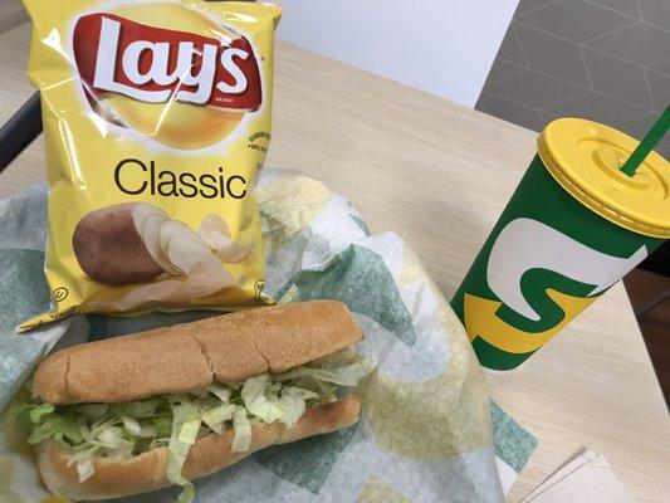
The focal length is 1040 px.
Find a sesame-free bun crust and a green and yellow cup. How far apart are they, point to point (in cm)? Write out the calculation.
Sesame-free bun crust: at (196, 353), depth: about 50.8 cm
Green and yellow cup: at (562, 239), depth: about 50.2 cm
Gap across the image: about 18.7 cm
Depth gap = 50.8 - 50.2 = 0.6 cm
Straight-line distance = sqrt(gap across the image^2 + depth gap^2) = sqrt(18.7^2 + 0.6^2) = 18.7 cm
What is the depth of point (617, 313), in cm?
65.6
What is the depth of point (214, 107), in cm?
52.0
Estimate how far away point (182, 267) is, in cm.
50.9
